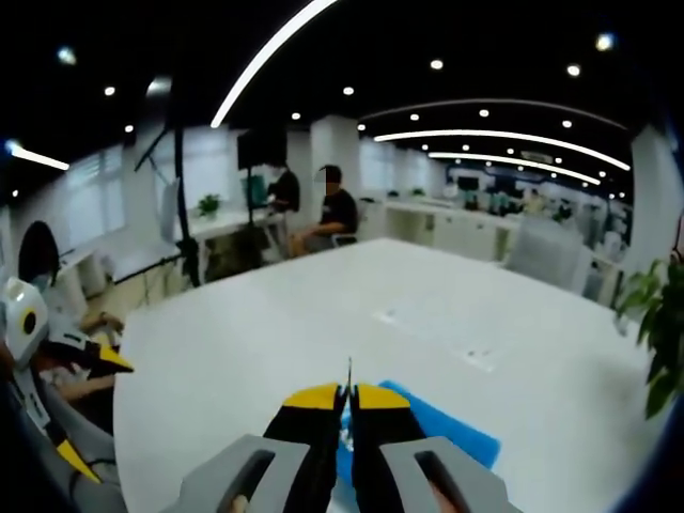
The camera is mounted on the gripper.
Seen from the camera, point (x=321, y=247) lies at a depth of 204.7 cm.
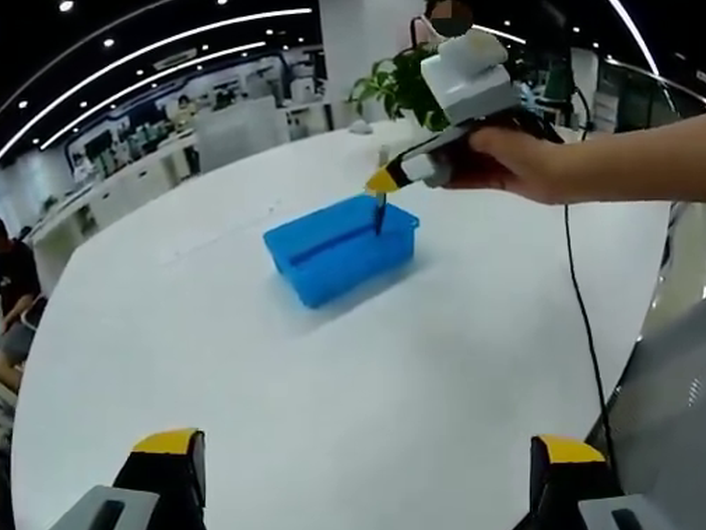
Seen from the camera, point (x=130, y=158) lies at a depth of 340.8 cm.
